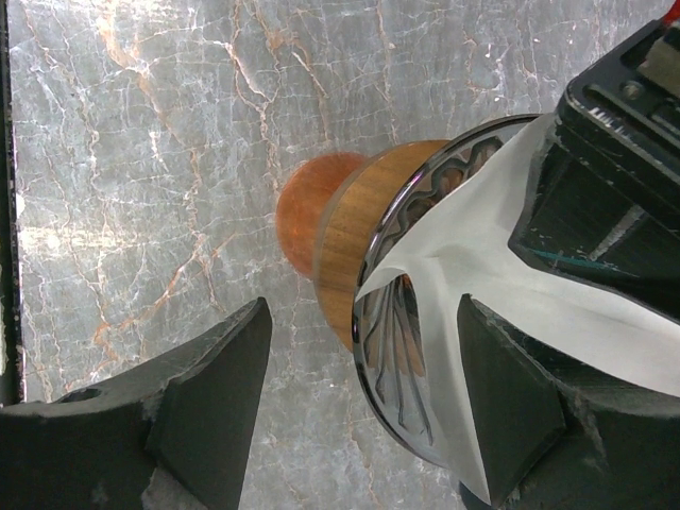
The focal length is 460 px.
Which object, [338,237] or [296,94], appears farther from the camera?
[296,94]

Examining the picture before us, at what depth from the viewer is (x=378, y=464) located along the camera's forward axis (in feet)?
1.220

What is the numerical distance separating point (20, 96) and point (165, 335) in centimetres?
15.6

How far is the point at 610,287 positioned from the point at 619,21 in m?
0.330

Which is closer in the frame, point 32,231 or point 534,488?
point 534,488

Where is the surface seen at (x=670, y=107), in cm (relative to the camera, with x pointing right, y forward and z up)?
(6.0, 7.9, 2.7)

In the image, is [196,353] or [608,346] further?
[608,346]

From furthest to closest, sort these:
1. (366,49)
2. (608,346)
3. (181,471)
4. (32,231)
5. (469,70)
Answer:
(469,70)
(366,49)
(32,231)
(608,346)
(181,471)

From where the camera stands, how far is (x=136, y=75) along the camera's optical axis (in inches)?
10.50

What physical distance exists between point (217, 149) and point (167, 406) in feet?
0.770

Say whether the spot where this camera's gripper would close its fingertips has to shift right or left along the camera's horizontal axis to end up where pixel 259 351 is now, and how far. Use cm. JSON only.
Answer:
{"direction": "left", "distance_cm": 3.1}

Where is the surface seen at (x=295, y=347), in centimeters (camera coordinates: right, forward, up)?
(-3.1, 32.9, -6.6)

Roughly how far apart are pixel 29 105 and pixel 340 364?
0.249m

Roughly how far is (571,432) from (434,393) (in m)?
0.087

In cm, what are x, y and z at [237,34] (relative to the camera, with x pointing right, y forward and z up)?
(-6.0, 27.6, 13.1)

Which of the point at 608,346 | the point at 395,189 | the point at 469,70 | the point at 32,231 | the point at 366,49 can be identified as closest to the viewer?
the point at 608,346

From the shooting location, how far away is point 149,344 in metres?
0.300

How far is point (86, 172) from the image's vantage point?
270 millimetres

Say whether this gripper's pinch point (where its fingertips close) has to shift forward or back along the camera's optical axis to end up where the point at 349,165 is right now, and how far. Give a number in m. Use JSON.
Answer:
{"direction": "forward", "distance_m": 0.161}

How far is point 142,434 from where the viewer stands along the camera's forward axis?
67 millimetres

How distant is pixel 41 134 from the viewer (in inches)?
10.25

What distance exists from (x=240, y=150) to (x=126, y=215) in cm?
7.8

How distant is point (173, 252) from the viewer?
0.959 feet

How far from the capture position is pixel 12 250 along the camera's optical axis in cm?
26.8

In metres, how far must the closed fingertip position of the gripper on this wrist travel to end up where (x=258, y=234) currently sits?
0.170

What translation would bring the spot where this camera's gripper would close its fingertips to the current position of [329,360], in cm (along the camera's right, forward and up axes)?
(-1.5, 19.0, -6.1)

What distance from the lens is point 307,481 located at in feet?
1.168
